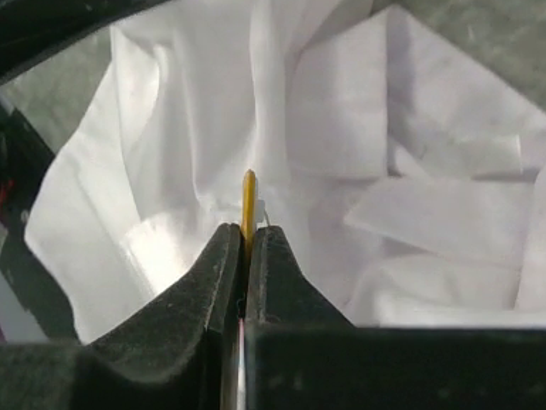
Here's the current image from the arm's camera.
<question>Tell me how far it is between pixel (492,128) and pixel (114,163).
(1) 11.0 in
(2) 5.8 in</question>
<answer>1</answer>
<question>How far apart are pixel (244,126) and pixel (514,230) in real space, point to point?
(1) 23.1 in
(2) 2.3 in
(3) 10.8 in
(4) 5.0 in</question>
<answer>4</answer>
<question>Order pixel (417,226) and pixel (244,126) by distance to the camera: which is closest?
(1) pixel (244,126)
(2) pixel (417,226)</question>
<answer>2</answer>
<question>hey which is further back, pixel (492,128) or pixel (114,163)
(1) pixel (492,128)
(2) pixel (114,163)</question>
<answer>2</answer>
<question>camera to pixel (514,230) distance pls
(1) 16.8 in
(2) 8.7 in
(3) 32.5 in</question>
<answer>2</answer>
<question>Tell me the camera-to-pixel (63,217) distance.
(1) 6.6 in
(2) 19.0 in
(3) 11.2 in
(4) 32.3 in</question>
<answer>2</answer>
